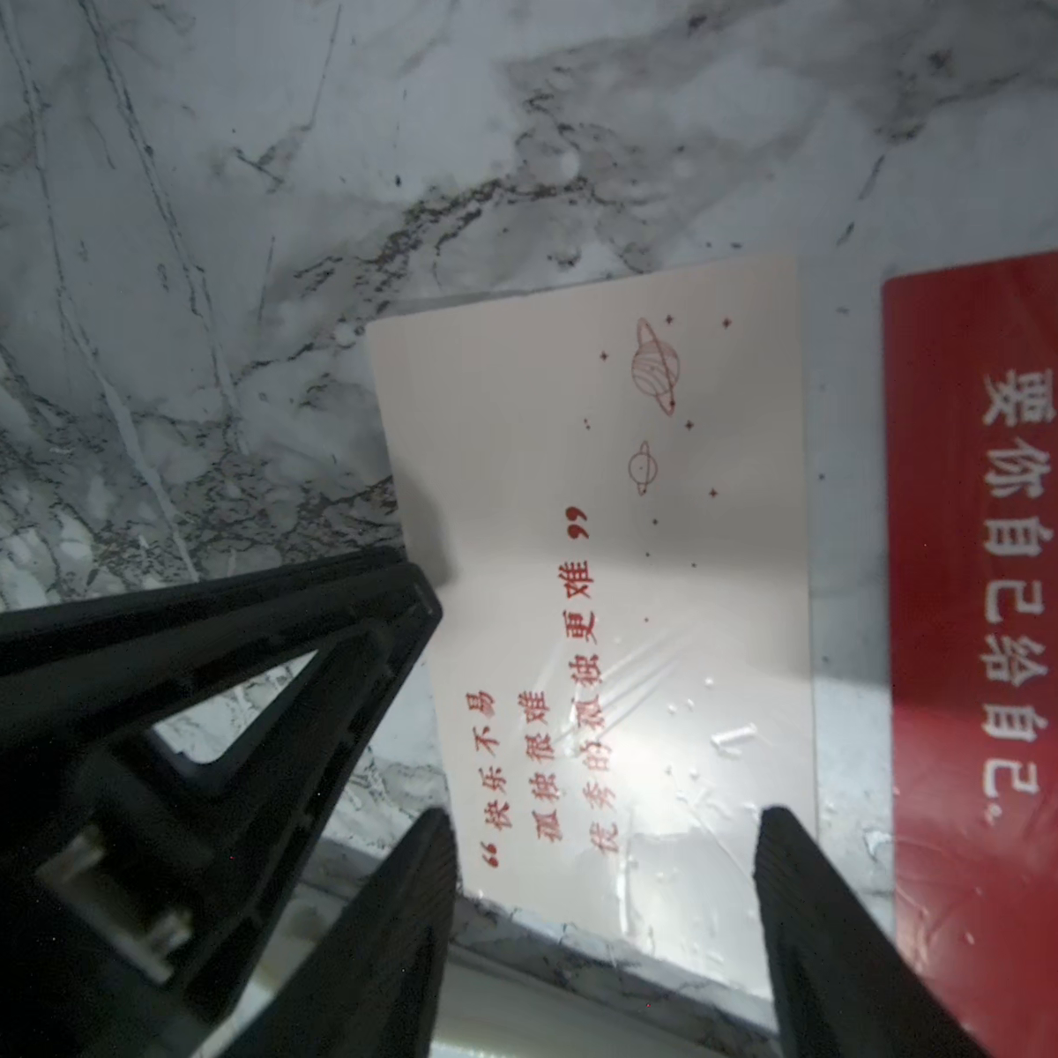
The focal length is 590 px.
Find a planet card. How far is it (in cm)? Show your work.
Position in the image: (592, 416)
Endpoints: (579, 287), (694, 971)
Size in the image = sqrt((694 - 579)^2 + (971 - 287)^2) = 694 px
Real size ≈ 14.9 cm
Depth = focal length * real size / size in the image = 590 * 14.9 / 694 = 12.7 cm
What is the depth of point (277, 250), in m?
0.147
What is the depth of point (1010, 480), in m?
0.098
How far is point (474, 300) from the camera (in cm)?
12.9
